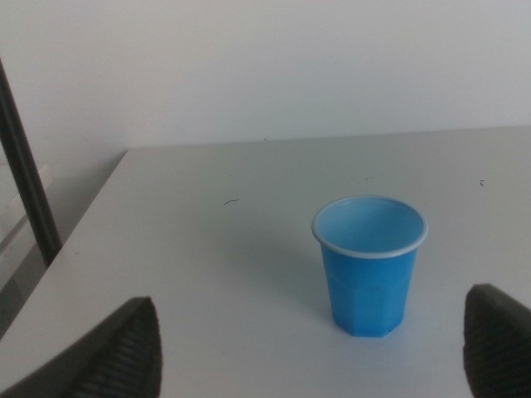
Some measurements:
Which vertical edge of the picture, right or left, is furthest from the cup?
left
If this photo were printed and then turned round through a full circle, which side would the cup be on, left or right?
right
